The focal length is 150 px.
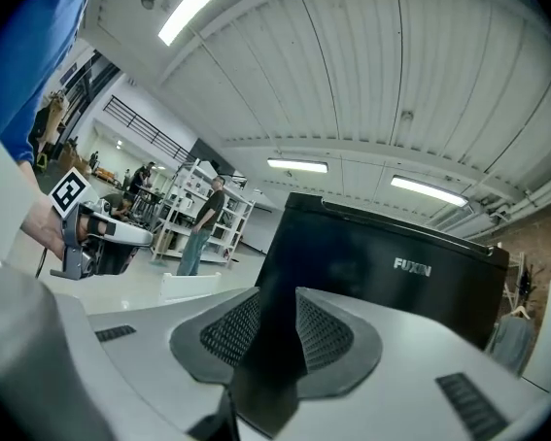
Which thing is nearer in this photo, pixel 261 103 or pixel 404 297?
pixel 404 297

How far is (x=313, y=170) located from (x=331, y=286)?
7.891 feet

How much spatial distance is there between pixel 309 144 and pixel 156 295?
3051mm

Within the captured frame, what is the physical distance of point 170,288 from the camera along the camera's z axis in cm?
55.1

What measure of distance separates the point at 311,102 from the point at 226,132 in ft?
6.730

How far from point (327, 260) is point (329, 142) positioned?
2297 millimetres

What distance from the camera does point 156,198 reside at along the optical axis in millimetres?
3901

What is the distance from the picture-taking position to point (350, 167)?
2402 millimetres

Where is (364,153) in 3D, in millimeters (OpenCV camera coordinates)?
(1246, -928, 1746)

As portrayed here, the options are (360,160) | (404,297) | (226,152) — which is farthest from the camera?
(226,152)

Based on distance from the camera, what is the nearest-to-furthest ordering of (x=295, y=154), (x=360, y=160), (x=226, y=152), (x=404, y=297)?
(x=404, y=297) < (x=360, y=160) < (x=295, y=154) < (x=226, y=152)

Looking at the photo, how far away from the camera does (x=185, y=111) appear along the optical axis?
2.264 metres

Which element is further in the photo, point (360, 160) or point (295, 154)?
point (295, 154)

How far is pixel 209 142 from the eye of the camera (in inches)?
119.22

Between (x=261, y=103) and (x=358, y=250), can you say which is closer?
(x=358, y=250)

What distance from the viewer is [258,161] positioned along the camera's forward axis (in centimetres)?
359.4

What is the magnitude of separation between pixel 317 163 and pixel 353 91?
1.140 m

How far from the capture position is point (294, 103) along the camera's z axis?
162.0cm

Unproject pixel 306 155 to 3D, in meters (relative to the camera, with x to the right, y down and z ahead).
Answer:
(0.591, -1.234, 2.620)

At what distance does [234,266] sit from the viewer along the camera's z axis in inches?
156.73

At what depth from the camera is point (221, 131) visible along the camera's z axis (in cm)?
283.9

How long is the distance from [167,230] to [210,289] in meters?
2.268

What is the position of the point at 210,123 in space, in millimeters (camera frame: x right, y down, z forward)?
(-1413, -2075, 2668)
